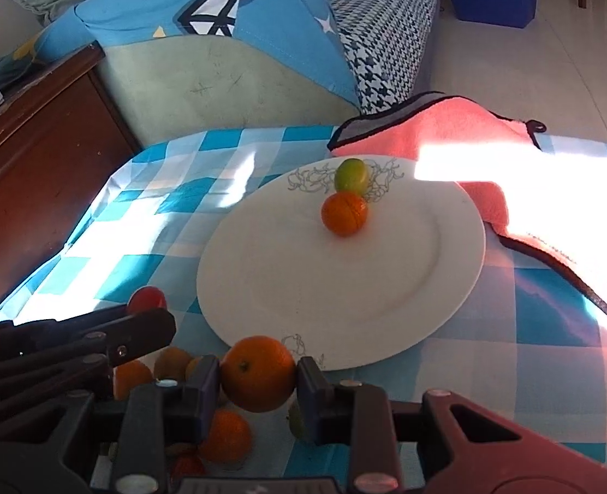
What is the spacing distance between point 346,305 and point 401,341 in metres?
0.050

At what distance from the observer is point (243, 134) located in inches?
18.48

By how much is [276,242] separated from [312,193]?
0.059 meters

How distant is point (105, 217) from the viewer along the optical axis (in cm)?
45.0

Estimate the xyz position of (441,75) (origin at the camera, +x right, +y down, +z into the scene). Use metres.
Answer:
(0.454, -0.549, 1.178)

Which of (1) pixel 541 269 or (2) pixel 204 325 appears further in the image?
(2) pixel 204 325

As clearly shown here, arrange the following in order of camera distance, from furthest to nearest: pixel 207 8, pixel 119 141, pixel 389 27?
1. pixel 389 27
2. pixel 119 141
3. pixel 207 8

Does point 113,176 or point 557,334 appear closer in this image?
point 557,334

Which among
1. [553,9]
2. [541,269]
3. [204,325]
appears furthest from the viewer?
[553,9]

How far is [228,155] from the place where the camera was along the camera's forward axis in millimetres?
453

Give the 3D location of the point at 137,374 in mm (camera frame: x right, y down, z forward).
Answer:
(-104, 81, 234)

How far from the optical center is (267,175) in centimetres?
40.5

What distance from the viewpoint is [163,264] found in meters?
0.343

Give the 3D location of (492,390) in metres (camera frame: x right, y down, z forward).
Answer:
(0.104, 0.075, 0.193)

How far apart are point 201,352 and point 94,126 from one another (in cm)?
37.6

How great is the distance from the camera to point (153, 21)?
39.7 centimetres

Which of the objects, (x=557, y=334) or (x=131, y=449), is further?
(x=557, y=334)

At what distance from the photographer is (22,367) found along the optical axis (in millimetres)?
101

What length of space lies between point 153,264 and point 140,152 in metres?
0.280

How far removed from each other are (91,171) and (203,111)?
0.166 m

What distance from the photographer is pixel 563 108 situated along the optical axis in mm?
913

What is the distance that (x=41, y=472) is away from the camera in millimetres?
48

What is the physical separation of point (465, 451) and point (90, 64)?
556 mm
